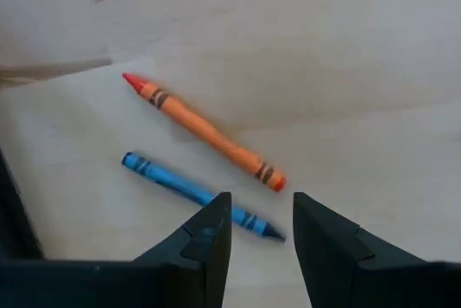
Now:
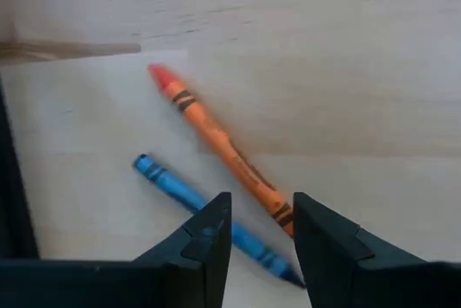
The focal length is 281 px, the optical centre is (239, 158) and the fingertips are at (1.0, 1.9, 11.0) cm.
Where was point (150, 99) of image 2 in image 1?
[128, 102]
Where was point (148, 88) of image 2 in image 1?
[125, 94]
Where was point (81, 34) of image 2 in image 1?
[53, 55]
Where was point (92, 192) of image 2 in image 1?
[87, 194]
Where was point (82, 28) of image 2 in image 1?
[53, 50]
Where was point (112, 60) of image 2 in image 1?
[88, 75]
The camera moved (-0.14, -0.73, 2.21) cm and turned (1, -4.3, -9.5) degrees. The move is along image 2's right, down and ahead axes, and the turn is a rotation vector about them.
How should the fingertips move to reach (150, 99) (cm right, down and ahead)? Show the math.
Same point in image 1: (128, 102)
Lens distortion: small, but the shift is too small to rely on once the turn is undone
Depth ~ 12.3 cm
Right of the camera = (x - centre x) * depth / focal length = (150 - 239) * 12.3 / 281 = -3.9 cm
Down from the camera = (y - centre y) * depth / focal length = (99 - 158) * 12.3 / 281 = -2.6 cm
Offset = (right, down, depth) - fingertips = (-3.9, -2.6, 12.3) - (1.0, 1.9, 11.0) = (-4.9, -4.5, 1.3) cm
Would the fingertips close on that exact spot? no
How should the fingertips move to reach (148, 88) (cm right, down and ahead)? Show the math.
Same point in image 1: (125, 94)
Lens distortion: small
With the camera's turn undone = (125, 94) rotated by (-1, 4.3, 9.5) degrees = (160, 85)
Disparity in x = 160 - 148 = 12 px
Pixels from centre = 160 - 239 = -79 px
Depth = (focal length * move right - pixels from centre * move ahead) / disparity = (281 * (-0.14) - (-79) * 2.21) / 12 = (-39.34 - (-174.59)) / 12 = 135.25 / 12 = 11.3 cm
Right of the camera = (x - centre x) * depth / focal length = (148 - 239) * 11.3 / 281 = -3.7 cm
Down from the camera = (y - centre y) * depth / focal length = (88 - 158) * 11.3 / 281 = -2.8 cm
Offset = (right, down, depth) - fingertips = (-3.7, -2.8, 11.3) - (1.0, 1.9, 11.0) = (-4.7, -4.7, 0.3) cm
Would the fingertips close on that exact spot? no
